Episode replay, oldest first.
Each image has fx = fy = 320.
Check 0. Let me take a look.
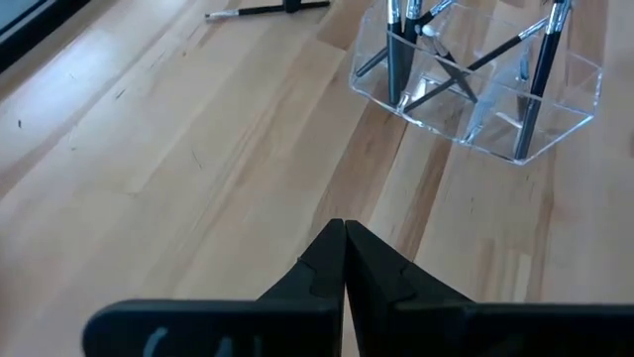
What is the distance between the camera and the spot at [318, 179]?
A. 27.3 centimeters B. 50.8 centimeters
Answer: A
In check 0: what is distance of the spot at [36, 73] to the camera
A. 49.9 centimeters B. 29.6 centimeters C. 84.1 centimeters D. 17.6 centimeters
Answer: B
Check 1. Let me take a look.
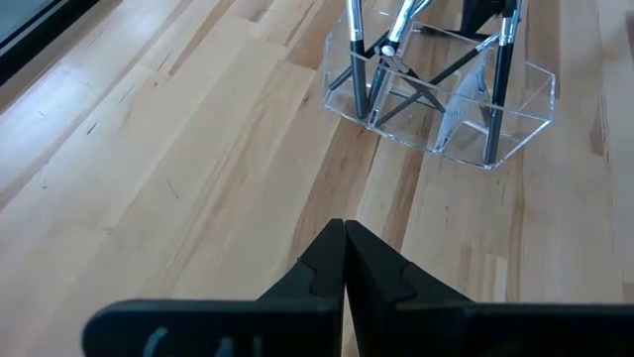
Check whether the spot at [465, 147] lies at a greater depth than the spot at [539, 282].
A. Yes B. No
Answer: A
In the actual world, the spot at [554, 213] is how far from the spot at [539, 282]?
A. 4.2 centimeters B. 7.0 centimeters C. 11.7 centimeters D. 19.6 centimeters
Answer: B
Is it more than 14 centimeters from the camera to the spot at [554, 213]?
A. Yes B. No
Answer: A
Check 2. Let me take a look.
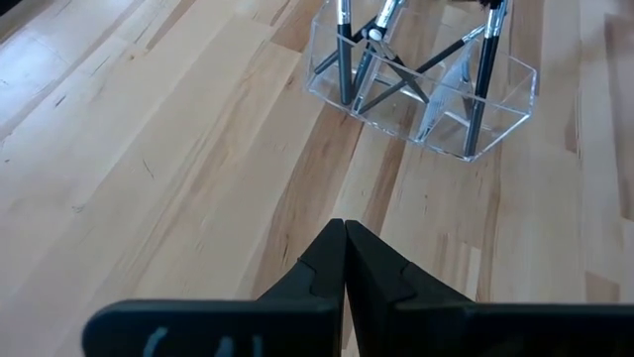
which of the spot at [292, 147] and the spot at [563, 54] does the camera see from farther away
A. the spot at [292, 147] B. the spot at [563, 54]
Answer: B
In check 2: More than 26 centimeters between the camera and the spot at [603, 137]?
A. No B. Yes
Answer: B
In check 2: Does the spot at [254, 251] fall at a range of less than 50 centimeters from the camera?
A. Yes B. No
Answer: A
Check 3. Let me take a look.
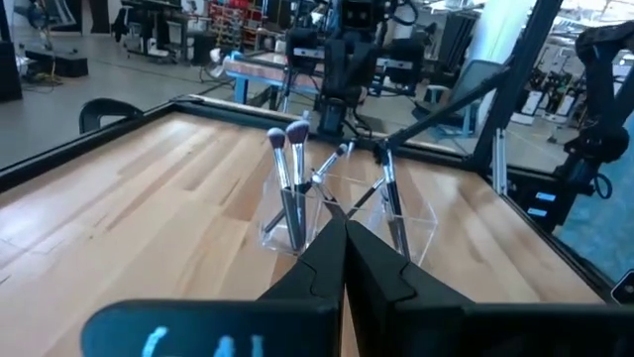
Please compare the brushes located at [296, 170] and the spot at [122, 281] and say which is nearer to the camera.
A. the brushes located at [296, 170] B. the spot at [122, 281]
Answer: B
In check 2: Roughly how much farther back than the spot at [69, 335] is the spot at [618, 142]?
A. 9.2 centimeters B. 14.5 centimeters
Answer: B
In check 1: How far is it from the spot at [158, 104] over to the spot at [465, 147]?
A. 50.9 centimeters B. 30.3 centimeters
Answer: B
